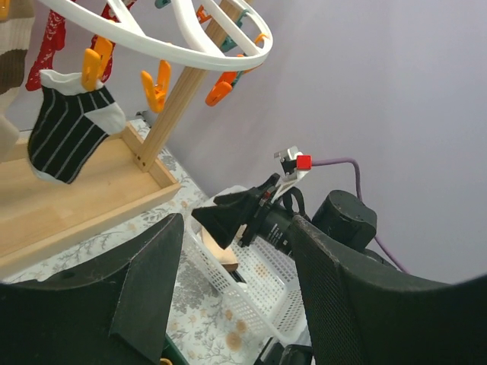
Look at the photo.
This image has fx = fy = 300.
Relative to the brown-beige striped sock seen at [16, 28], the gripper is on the right.
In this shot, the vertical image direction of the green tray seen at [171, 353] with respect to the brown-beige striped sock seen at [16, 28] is down.
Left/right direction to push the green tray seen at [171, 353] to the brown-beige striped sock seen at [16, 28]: left.
